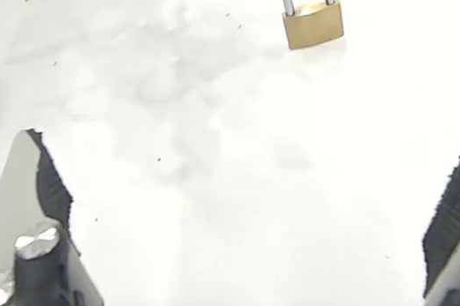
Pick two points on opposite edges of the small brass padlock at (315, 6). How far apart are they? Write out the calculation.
Actual span ≈ 4.2 cm
Endpoints: (283, 13), (339, 2)
Span in pixels = √((339 - 283)² + (13 - 2)²) = 57 px
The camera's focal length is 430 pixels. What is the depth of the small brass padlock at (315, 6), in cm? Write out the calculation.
Depth = focal length × actual span / span in pixels = 430 × 4.2 / 57 = 31.7 cm
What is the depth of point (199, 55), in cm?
36.5
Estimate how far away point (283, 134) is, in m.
0.284
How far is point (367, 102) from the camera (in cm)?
28.3
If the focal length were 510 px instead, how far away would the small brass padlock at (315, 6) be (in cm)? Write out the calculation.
Depth = focal length × actual span / span in pixels = 510 × 4.2 / 57 = 37.6 cm
